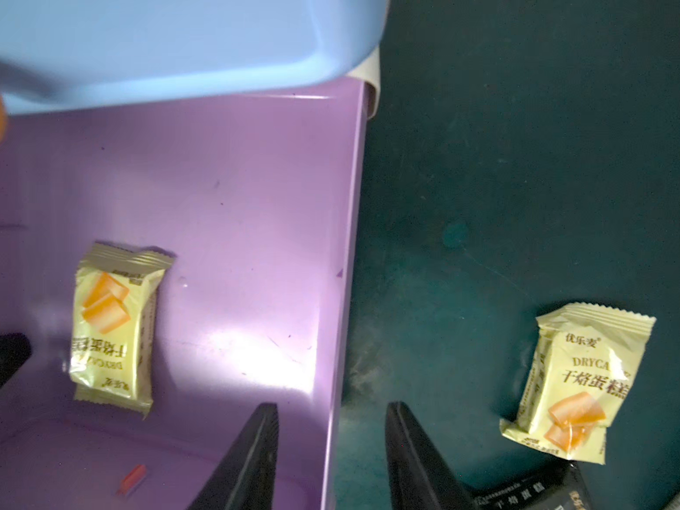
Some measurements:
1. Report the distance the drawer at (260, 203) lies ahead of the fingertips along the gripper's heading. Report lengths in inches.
around 3.9 inches
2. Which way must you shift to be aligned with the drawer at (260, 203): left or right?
left
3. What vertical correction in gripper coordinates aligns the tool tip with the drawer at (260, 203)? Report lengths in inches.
up by 1.6 inches
